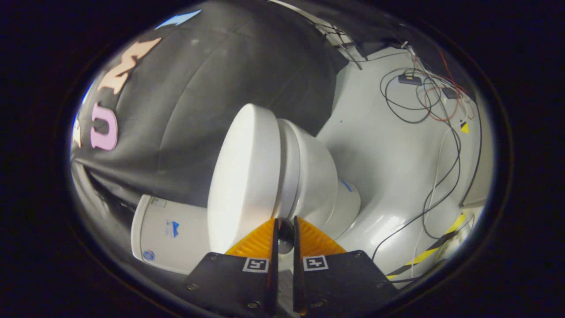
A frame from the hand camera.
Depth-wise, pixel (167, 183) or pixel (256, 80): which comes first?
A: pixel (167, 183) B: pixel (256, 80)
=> B
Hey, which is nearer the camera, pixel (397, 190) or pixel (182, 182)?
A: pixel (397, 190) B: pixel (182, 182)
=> A
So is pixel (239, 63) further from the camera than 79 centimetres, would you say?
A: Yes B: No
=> B
